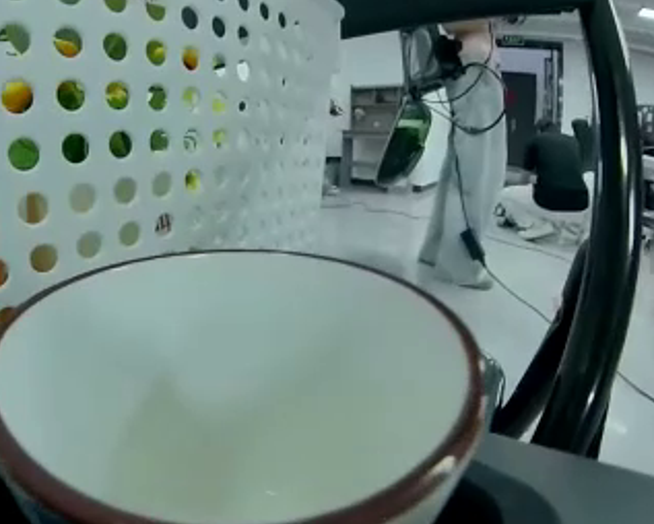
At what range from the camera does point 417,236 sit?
2.040 metres

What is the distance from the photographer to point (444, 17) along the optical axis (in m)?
0.187

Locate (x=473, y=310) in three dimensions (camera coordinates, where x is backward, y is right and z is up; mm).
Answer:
(-1156, 537, -170)

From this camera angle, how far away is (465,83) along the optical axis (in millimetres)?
1145

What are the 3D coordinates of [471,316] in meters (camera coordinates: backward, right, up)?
(-1.108, 0.508, -0.184)

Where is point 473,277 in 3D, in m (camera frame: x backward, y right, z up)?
(-1.348, 0.620, -0.062)

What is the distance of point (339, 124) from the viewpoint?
4038 mm

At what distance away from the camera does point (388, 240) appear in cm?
191.2

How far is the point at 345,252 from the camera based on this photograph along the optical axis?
1.629 metres

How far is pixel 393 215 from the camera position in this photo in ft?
8.303

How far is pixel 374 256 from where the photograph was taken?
160.9 centimetres

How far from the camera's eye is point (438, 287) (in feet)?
4.336
